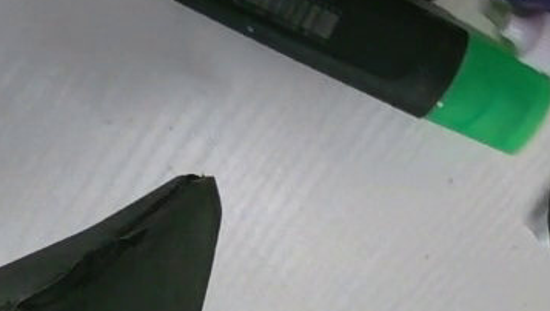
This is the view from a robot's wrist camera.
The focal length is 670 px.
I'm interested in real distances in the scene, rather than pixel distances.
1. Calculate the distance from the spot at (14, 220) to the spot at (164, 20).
Looks like 7.0 cm.
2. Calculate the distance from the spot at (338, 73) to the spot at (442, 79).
Looks like 2.8 cm.
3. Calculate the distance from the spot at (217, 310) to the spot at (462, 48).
Looks like 11.1 cm.
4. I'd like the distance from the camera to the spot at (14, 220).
The spot at (14, 220) sits about 19.6 cm away.
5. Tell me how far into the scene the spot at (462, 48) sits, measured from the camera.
Its depth is about 17.0 cm.
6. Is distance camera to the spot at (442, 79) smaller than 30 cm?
yes
